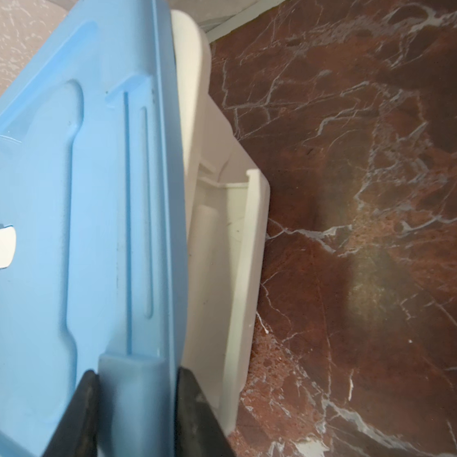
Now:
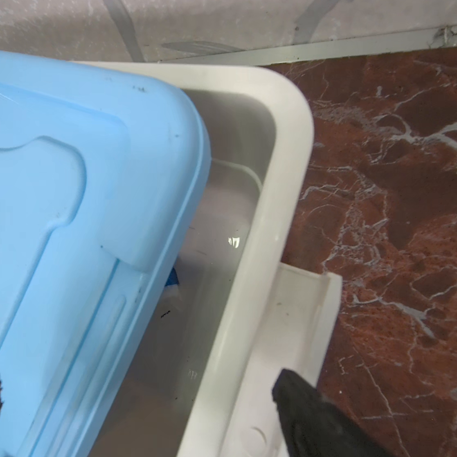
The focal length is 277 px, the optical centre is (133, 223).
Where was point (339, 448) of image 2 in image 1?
on the gripper
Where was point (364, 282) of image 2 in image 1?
[413, 204]
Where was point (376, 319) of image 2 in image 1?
[438, 244]
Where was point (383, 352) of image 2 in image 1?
out of view
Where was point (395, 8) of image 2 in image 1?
out of view
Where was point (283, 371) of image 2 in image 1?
on the gripper
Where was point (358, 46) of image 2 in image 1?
out of view
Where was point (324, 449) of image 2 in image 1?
on the gripper
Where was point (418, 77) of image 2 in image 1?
out of view
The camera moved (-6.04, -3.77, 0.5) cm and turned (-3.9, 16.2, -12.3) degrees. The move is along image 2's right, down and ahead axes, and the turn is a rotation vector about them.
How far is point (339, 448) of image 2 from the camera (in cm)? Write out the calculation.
Same point in image 1: it moves with the camera, so can't triangulate
Depth ≈ 6.5 cm
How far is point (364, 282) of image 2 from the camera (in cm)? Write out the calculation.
Same point in image 1: (413, 204)
Lens distortion: small
With the camera's turn undone = (413, 204) rotated by (3.9, -16.2, 12.3) degrees = (288, 232)
Disparity in x = 288 - 364 = -76 px
Pixels from centre = 288 - 133 = 155 px
Depth = (focal length * move right - pixels from centre * move ahead) / disparity = (277 * (-6.04) - 155 * 0.5) / (-76) = (-1673.08 - 77.5) / (-76) = -1750.58 / (-76) = 23.0 cm
